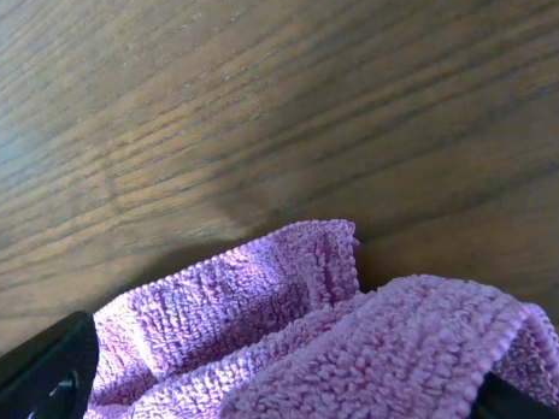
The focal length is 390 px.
Fingertips: closer than 4.6 cm to the purple cloth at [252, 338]?
1) No 2) Yes
2

